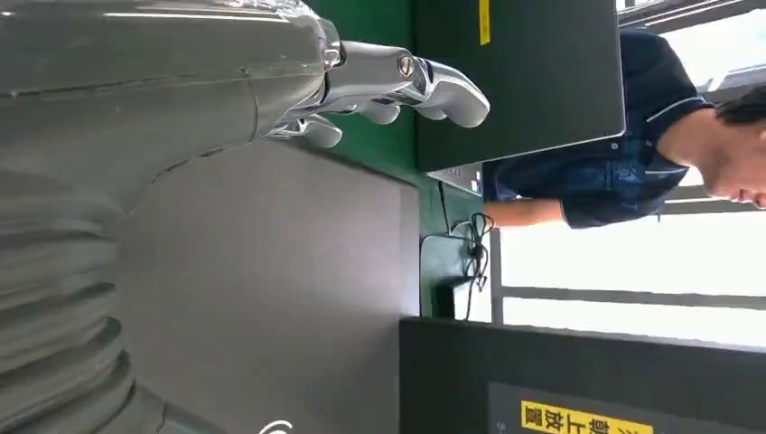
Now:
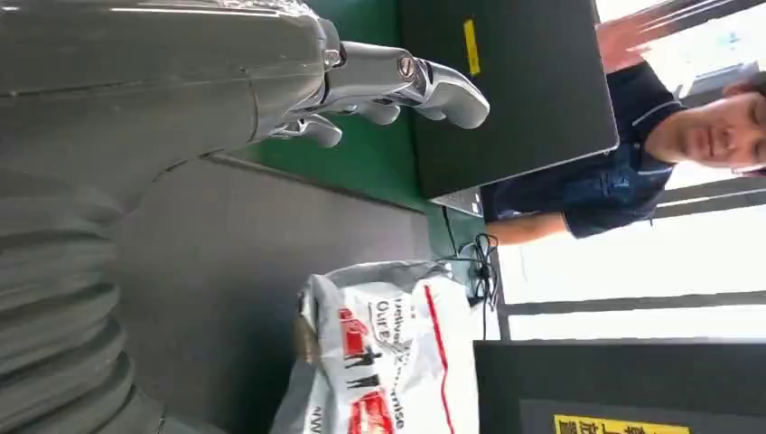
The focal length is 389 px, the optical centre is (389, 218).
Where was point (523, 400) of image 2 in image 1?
[494, 383]
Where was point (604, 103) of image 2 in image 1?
[616, 87]
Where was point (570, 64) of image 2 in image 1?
[585, 42]
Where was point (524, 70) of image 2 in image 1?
[536, 44]
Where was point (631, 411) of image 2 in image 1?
[599, 405]
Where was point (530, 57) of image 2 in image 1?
[544, 31]
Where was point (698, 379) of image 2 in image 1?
[671, 380]
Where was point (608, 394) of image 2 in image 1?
[579, 386]
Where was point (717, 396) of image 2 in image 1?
[687, 399]
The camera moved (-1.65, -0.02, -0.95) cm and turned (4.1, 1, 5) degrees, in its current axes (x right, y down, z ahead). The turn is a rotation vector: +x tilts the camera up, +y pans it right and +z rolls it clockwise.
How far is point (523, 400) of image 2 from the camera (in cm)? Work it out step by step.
In image 1: (494, 383)
Lens distortion: small
Corrected for the turn = (494, 383) rotated by (-4.1, -1, -5) degrees = (506, 406)
Shift in x = 506 - 523 = -17 px
Pixels from centre = 506 - 389 = 117 px
Depth = (focal length × move right - pixels from centre × move ahead) / shift = (389 × (-1.65) - 117 × (-0.95)) / (-17) = (-641.85 - (-111.15)) / (-17) = -530.7 / (-17) = 31.2 cm
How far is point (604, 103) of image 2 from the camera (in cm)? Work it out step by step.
In image 1: (616, 87)
Lens distortion: small
Corrected for the turn = (616, 87) rotated by (-4.1, -1, -5) degrees = (591, 100)
Shift in x = 591 - 604 = -13 px
Pixels from centre = 591 - 389 = 202 px
Depth = (focal length × move right - pixels from centre × move ahead) / shift = (389 × (-1.65) - 202 × (-0.95)) / (-13) = (-641.85 - (-191.9)) / (-13) = -449.95 / (-13) = 34.6 cm
